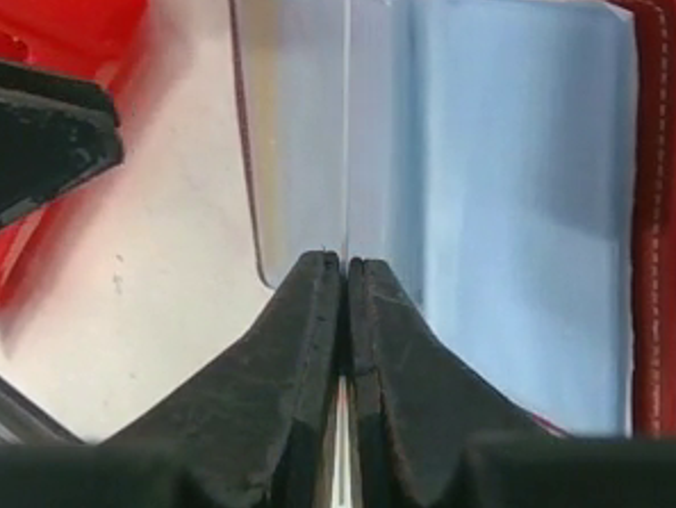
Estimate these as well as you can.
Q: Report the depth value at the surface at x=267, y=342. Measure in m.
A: 0.105 meters
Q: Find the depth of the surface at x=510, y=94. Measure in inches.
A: 8.3 inches
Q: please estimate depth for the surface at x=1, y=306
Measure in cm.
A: 61.4 centimeters
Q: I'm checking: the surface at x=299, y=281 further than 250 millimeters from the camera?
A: nope
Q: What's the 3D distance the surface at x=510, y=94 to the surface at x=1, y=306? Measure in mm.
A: 475 millimeters
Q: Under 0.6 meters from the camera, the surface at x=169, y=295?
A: yep
